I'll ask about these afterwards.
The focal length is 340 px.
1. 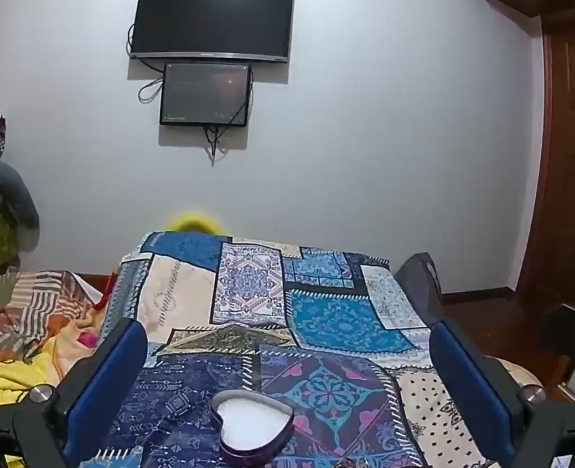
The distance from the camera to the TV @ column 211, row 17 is 4.2 ft.
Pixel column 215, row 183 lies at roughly 5.2 ft from the camera.
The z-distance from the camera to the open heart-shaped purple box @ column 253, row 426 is 1.2 ft.
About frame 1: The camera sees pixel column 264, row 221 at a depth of 5.5 ft.
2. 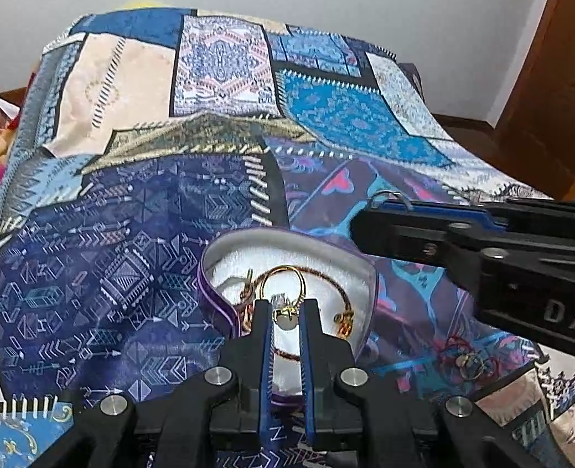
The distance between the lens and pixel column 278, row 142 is 1.0 ft.
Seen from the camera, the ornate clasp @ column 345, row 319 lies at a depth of 0.6 ft.
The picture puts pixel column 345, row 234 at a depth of 0.8 ft.
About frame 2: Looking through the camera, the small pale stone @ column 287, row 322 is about 0.6 ft away.
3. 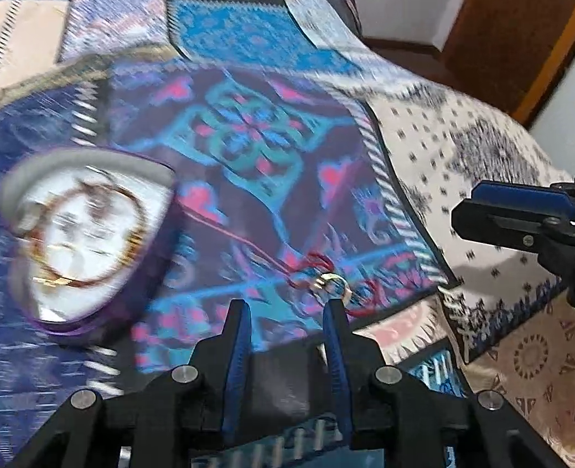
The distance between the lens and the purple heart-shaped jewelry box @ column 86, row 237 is 0.5 ft.
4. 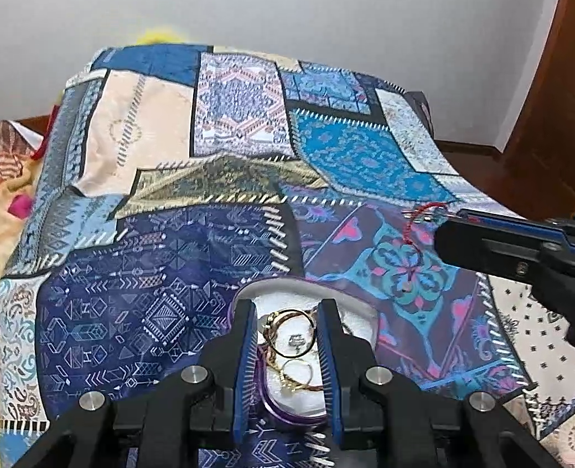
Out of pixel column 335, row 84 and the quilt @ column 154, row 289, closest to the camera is the quilt @ column 154, row 289.
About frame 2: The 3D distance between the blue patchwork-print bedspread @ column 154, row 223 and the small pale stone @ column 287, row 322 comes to 0.3 ft.
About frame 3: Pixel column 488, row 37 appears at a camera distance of 4.8 ft.
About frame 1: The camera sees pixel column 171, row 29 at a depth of 4.2 ft.
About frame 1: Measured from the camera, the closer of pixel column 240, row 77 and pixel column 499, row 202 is pixel column 240, row 77.
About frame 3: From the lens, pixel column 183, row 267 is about 0.6 ft away.
